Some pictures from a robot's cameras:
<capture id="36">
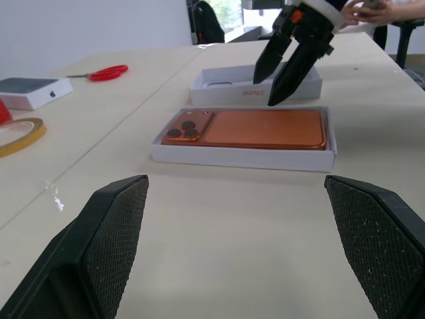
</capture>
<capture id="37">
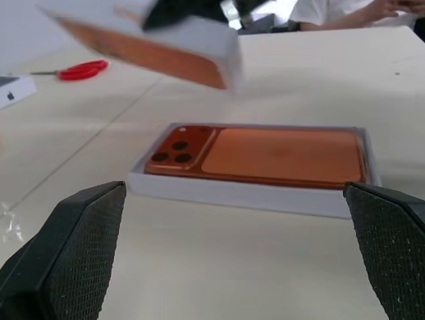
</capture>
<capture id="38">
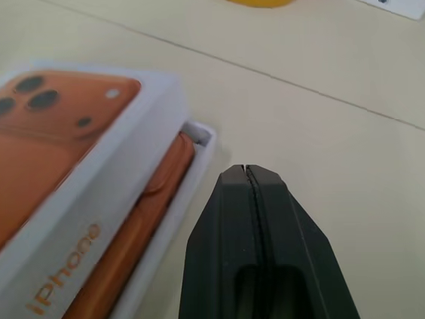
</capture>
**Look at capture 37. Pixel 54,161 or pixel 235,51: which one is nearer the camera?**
pixel 235,51

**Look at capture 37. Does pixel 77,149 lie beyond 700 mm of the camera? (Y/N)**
N

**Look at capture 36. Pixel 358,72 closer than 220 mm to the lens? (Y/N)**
N

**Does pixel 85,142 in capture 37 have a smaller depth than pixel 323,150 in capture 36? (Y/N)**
N

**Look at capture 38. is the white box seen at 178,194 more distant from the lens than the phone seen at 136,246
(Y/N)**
Y

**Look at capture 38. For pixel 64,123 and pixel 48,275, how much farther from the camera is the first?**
33 mm

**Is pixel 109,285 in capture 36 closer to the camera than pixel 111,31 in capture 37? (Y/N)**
Y

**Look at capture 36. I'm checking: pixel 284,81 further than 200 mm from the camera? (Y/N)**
Y

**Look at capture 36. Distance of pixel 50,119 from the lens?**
420 mm

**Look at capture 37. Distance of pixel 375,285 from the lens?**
85 mm

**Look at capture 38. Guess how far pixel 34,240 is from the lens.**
86 mm

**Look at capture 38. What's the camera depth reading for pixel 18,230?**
88 mm

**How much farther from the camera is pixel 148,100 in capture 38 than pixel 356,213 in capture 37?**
33 mm

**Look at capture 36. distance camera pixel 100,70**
613 mm

